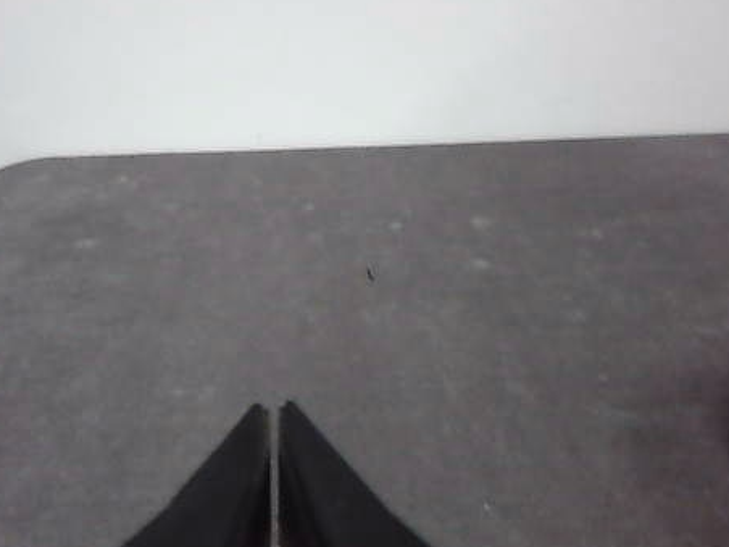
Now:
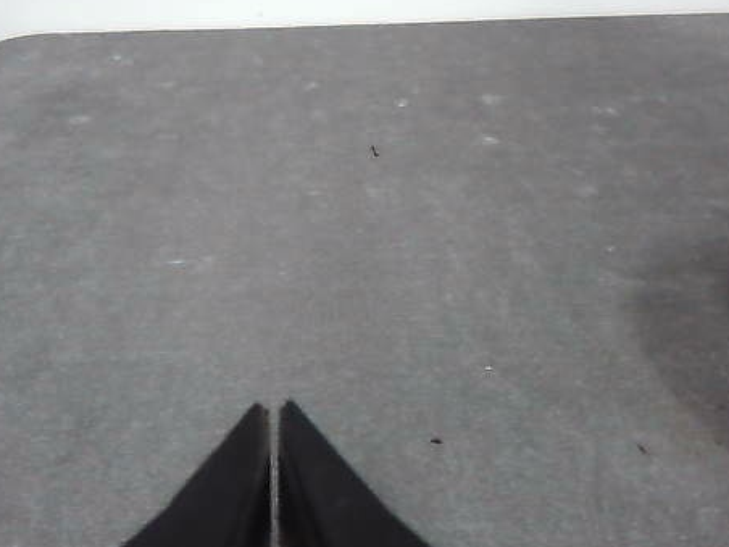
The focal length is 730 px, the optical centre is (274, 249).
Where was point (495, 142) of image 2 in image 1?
[487, 267]
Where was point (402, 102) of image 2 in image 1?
[396, 225]
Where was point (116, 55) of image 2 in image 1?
[122, 178]
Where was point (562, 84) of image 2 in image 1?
[549, 207]
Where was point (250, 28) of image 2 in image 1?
[250, 150]
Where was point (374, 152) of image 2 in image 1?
[370, 276]
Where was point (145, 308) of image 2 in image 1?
[147, 443]
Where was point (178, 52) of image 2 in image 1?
[181, 174]
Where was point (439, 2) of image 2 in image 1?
[429, 126]
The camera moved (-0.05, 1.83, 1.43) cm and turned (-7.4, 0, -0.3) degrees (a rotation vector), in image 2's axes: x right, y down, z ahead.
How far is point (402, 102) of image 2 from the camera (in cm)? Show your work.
Match in image 1: (396, 225)
Lens distortion: small
With the camera's turn undone = (396, 225) rotated by (7.4, 0, 0.3) degrees = (398, 130)
Parallax in y = 130 - 102 = 28 px
Pixels from centre = 130 - 249 = -119 px
Depth = (focal length * move down - pixels from centre * move ahead) / parallax = (730 * 1.83 - (-119) * 1.43) / 28 = (1335.9 - (-170.17)) / 28 = 1506.07 / 28 = 53.8 cm
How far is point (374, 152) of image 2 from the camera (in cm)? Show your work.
Match in image 1: (370, 276)
Lens distortion: small
With the camera's turn undone = (370, 276) rotated by (7.4, 0, 0.3) degrees = (370, 182)
Parallax in y = 182 - 152 = 30 px
Pixels from centre = 182 - 249 = -67 px
Depth = (focal length * move down - pixels from centre * move ahead) / parallax = (730 * 1.83 - (-67) * 1.43) / 30 = (1335.9 - (-95.81)) / 30 = 1431.71 / 30 = 47.7 cm
